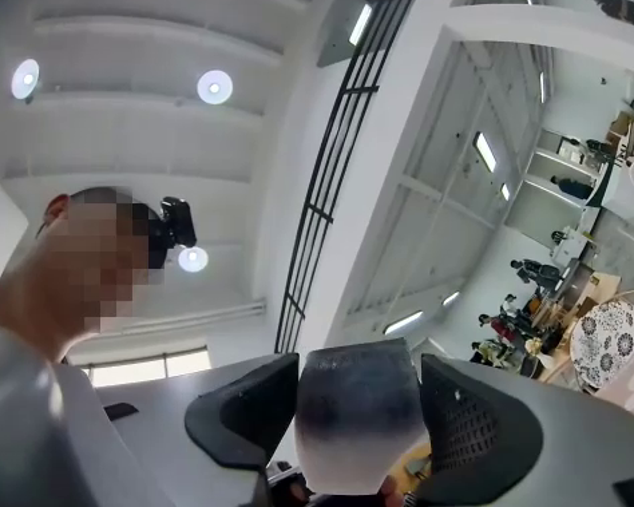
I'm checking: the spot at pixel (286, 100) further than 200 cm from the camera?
Yes.
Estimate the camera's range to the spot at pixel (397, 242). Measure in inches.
~97.9 in.
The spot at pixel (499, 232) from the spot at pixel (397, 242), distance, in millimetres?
~4894 mm.
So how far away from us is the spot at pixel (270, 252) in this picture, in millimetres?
~3961 mm.
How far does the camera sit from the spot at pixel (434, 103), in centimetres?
~161.5 cm.
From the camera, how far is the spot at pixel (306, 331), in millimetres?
~2576 mm.
